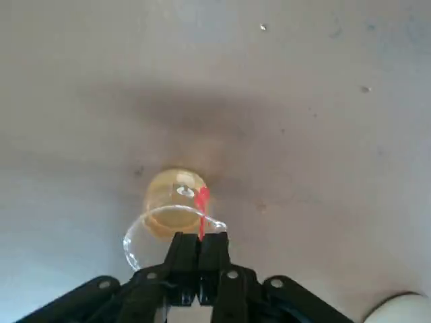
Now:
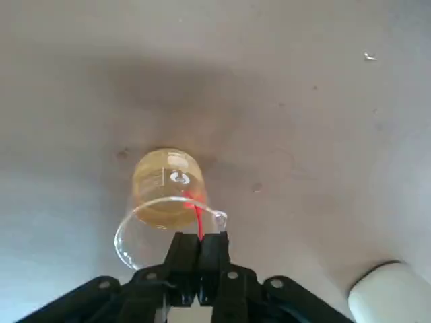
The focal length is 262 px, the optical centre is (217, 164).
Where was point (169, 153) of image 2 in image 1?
[178, 172]
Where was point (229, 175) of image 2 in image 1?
[235, 194]
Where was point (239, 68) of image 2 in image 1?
[243, 96]
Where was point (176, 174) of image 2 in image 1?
[182, 188]
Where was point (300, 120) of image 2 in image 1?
[302, 144]
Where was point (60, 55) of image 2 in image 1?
[89, 85]
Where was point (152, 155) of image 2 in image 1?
[164, 173]
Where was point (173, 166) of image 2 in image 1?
[181, 182]
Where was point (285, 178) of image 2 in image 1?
[289, 199]
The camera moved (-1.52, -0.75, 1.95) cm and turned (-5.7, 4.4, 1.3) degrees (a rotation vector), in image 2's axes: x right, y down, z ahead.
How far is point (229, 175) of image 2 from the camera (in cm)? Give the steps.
Same point in image 1: (235, 194)
Lens distortion: small
Without the rotation = (235, 194) rotated by (5.7, -4.4, -1.3) degrees = (215, 168)
Disparity in x = 215 - 229 = -14 px
Pixels from centre = 215 - 217 = -2 px
Depth = (focal length * move right - pixels from centre * move ahead) / disparity = (262 * (-1.52) - (-2) * 1.95) / (-14) = (-398.24 - (-3.9)) / (-14) = -394.34 / (-14) = 28.2 cm
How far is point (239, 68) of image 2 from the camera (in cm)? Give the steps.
Same point in image 1: (243, 96)
Lens distortion: small
Without the rotation = (243, 96) rotated by (5.7, -4.4, -1.3) degrees = (221, 67)
Disparity in x = 221 - 239 = -18 px
Pixels from centre = 221 - 217 = 4 px
Depth = (focal length * move right - pixels from centre * move ahead) / disparity = (262 * (-1.52) - 4 * 1.95) / (-18) = (-398.24 - 7.8) / (-18) = -406.04 / (-18) = 22.6 cm
